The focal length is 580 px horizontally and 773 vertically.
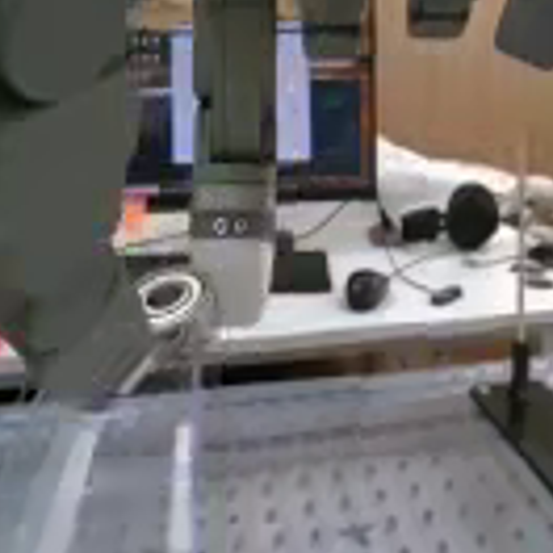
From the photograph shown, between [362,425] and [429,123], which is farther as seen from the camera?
[429,123]

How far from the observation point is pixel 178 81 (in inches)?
44.74

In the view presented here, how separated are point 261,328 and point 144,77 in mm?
526

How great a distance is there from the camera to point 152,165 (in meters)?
1.15

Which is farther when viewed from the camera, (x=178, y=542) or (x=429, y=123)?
(x=429, y=123)

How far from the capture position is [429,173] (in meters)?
1.23

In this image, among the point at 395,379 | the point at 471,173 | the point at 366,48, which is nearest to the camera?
the point at 395,379

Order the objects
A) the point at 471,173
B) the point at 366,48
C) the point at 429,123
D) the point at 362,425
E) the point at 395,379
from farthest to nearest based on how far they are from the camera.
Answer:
the point at 429,123
the point at 471,173
the point at 366,48
the point at 395,379
the point at 362,425

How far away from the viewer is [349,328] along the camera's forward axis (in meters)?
0.83

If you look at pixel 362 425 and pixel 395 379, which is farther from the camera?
pixel 395 379

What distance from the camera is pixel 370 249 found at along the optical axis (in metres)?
1.17

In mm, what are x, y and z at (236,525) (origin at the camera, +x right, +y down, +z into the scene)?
(-25, 120, 372)

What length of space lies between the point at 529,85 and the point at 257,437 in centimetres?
272.7

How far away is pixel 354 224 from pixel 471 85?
1649 mm

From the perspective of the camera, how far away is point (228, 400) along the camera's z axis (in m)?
0.52

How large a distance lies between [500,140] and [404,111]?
51.8 cm

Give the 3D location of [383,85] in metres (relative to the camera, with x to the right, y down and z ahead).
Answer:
(0.496, -0.667, 2.628)

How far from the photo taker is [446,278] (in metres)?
1.00

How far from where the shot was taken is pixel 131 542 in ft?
1.18

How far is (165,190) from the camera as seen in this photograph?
114.8cm

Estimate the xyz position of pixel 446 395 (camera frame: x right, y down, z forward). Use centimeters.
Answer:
(15.2, 8.0, 50.9)

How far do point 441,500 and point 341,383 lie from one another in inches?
6.41

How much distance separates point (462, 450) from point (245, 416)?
0.18 m
